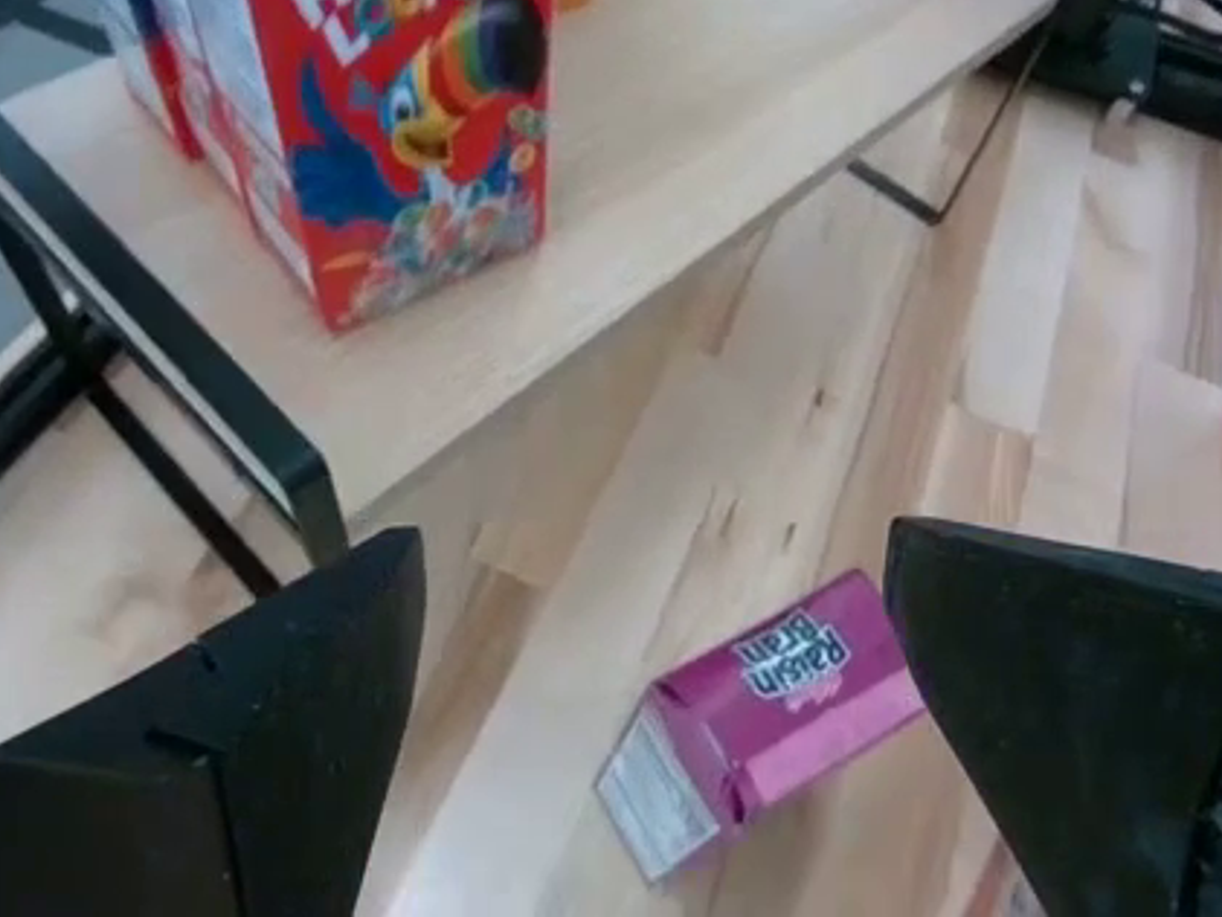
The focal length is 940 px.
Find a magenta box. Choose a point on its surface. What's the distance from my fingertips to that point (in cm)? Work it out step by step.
Where the fingertips would meet: pixel (652, 565), depth ≈ 11.0 cm
Magenta box: pixel (759, 724), depth ≈ 23.9 cm
Ahead = object depth - fingertip depth = 23.9 - 11.0 = 12.9 cm
Right of the fingertips ≈ 3.9 cm
Down from the fingertips ≈ 6.3 cm
Distance = sqrt(ahead^2 + right^2 + down^2) = sqrt(12.9^2 + 3.9^2 + 6.3^2) = 14.9 cm
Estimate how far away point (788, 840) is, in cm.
34.1
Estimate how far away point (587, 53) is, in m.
0.35
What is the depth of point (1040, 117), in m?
0.61
